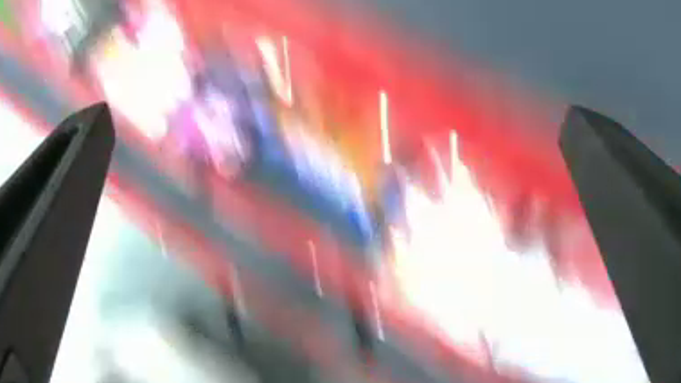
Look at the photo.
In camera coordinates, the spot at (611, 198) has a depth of 113 mm.
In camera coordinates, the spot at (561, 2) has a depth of 250 mm.
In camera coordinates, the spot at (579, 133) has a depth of 125 mm.
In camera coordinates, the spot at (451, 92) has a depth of 251 mm.
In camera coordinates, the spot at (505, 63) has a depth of 240 mm.
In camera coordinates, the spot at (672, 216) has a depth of 97 mm.
